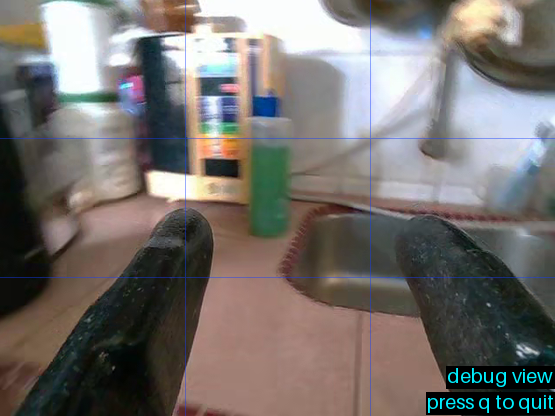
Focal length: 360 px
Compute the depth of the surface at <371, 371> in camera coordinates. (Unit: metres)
The surface at <371, 371> is at a depth of 0.277 meters.

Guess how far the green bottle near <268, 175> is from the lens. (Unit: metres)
The distance from the camera to the green bottle near <268, 175> is 0.486 meters.

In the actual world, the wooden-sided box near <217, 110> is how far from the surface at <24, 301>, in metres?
The wooden-sided box near <217, 110> and the surface at <24, 301> sit about 0.354 meters from each other.

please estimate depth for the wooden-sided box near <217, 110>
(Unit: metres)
From the look of it, the wooden-sided box near <217, 110> is 0.554 meters from the camera.

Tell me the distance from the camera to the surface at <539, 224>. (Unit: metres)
The camera sees the surface at <539, 224> at a depth of 0.573 meters.

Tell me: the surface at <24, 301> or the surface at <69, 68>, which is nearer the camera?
Of the surface at <69, 68> and the surface at <24, 301>, the one nearer the lens is the surface at <24, 301>.

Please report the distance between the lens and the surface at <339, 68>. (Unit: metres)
The estimated depth of the surface at <339, 68> from the camera is 0.660 meters.

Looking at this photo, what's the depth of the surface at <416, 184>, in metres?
Along the camera's viewing axis, the surface at <416, 184> is 0.690 meters out.

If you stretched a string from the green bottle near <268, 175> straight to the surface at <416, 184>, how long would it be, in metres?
The straight-line distance between the green bottle near <268, 175> and the surface at <416, 184> is 0.350 meters.

